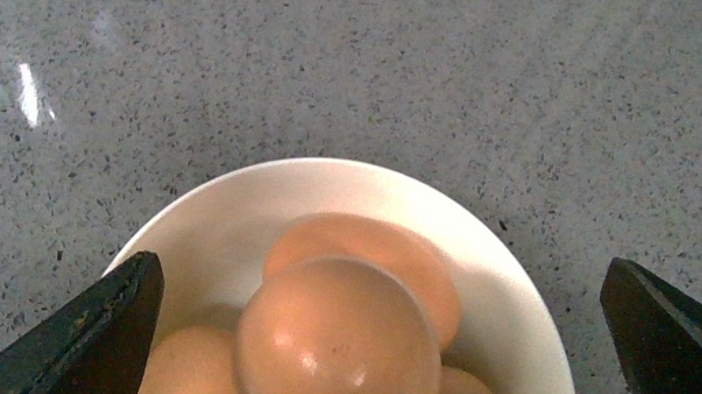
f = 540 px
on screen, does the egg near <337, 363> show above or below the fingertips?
below
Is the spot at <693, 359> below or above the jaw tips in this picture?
below
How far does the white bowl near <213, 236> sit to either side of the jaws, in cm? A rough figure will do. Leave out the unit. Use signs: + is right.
-4
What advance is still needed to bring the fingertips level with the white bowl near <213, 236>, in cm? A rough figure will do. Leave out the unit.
4
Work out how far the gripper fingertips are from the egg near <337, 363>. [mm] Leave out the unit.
17
